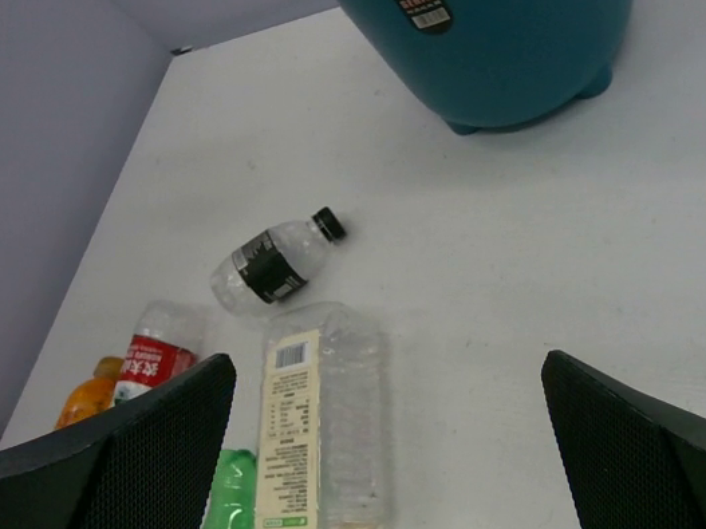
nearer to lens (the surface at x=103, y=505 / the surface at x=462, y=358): surface at x=103, y=505
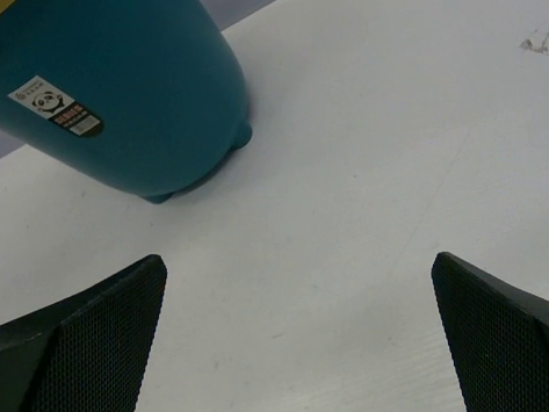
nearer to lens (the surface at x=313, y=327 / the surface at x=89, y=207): surface at x=313, y=327
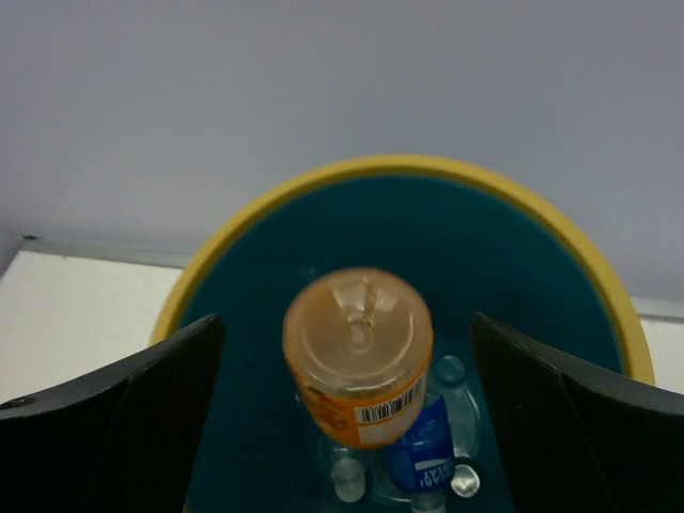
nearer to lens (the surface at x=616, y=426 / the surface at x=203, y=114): surface at x=616, y=426
